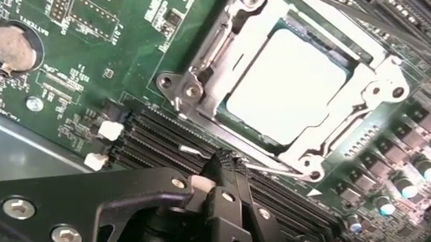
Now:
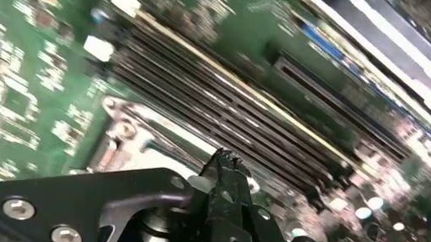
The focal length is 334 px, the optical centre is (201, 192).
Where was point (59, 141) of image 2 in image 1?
[149, 29]
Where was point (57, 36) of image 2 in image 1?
out of view
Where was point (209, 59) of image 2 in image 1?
out of view
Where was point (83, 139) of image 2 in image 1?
[183, 24]
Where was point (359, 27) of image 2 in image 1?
out of view
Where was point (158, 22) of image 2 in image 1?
out of view
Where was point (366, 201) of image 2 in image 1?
out of view
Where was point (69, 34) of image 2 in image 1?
out of view
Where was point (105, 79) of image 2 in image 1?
out of view
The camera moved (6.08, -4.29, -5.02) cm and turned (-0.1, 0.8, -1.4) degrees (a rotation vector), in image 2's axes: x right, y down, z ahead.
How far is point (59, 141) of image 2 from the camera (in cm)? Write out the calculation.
Match in image 1: (149, 29)
Lens distortion: small
Corrected for the turn = (149, 29) rotated by (0.1, -0.8, 1.4) degrees = (148, 27)
Parallax in y = 27 - 141 = -114 px
Pixels from centre = 27 - 192 = -165 px
Depth = (focal length · move down - pixels from centre · move ahead) / parallax = (334 · (-4.29) - (-165) · (-5.02)) / (-114) = (-1432.86 - 828.3) / (-114) = -2261.16 / (-114) = 19.8 cm
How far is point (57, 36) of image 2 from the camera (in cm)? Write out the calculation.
Match in image 1: out of view, so can't triangulate
Depth by eye ≈ 16.0 cm
